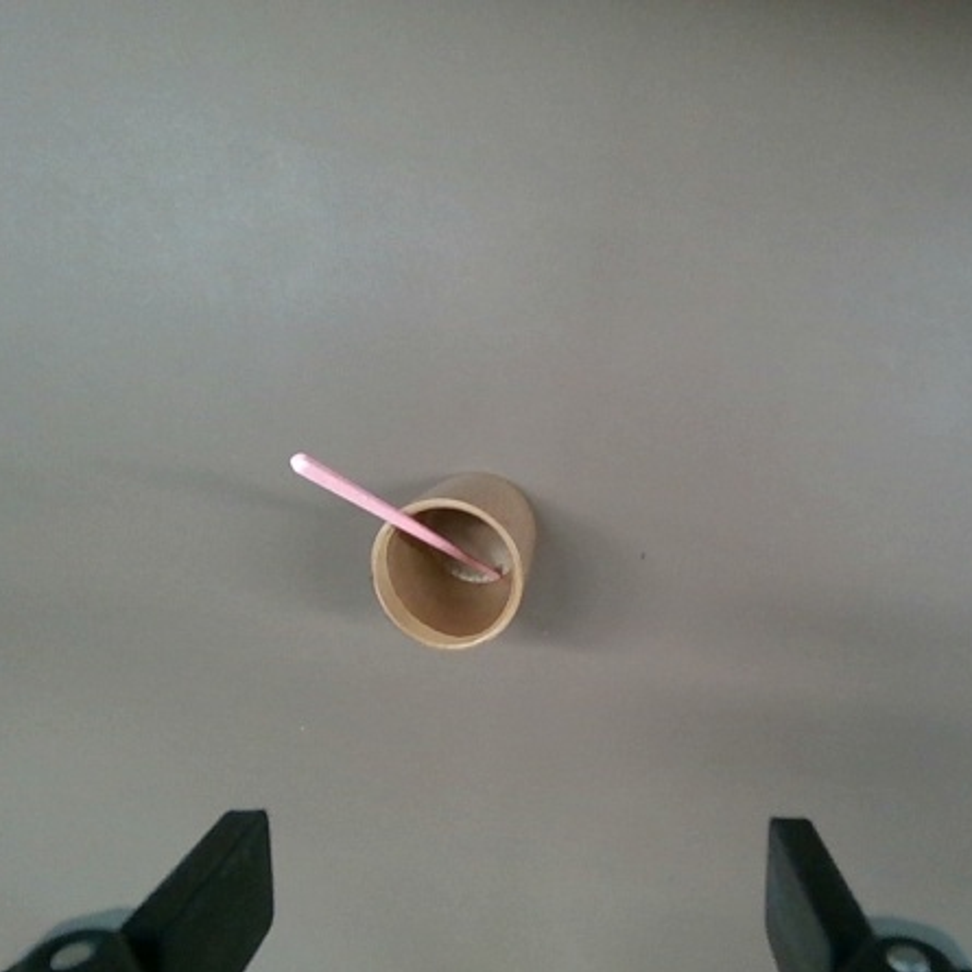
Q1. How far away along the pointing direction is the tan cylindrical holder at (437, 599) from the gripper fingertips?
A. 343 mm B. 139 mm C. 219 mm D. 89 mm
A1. A

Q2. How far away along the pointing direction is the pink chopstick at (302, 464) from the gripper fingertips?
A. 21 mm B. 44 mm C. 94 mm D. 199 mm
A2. D

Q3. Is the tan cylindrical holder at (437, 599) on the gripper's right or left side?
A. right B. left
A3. B

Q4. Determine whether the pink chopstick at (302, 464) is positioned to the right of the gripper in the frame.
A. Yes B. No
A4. B

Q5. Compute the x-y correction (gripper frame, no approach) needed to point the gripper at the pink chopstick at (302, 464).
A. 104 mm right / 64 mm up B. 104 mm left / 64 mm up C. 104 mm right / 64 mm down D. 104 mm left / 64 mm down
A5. B

